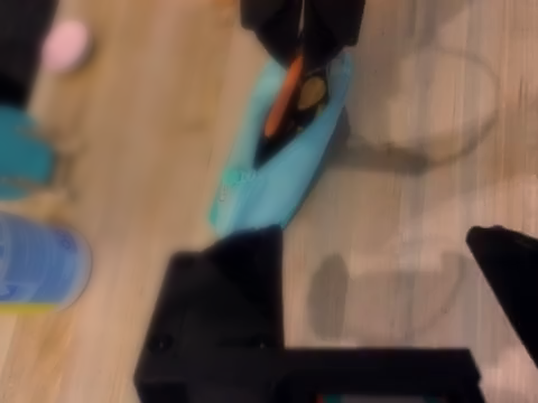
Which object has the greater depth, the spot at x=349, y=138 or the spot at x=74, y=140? I'd go with the spot at x=74, y=140.
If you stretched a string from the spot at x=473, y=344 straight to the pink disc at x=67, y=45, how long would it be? The distance is about 640 mm.
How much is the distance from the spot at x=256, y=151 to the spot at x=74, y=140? About 296 mm apart.
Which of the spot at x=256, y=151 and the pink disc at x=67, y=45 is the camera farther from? The pink disc at x=67, y=45.
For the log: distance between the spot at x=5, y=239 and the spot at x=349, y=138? Roughly 363 mm in a straight line.
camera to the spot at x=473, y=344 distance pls I'd say 363 mm.
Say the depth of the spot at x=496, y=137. Estimated at 402 mm.
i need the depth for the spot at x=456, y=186 Roughly 402 mm from the viewpoint.
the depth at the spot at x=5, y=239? That's 406 mm.
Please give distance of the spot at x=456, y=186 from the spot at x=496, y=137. They're about 64 mm apart.
